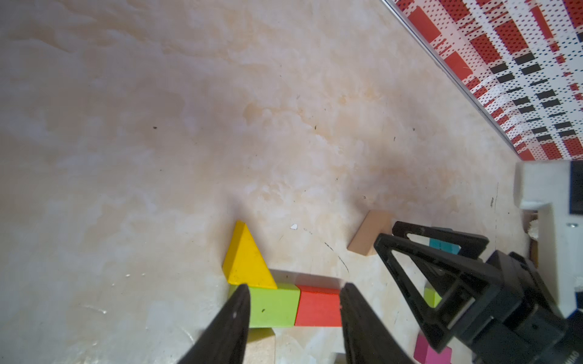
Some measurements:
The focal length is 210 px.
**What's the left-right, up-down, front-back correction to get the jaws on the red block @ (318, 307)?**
2.3 cm right, 10.1 cm down, 6.0 cm forward

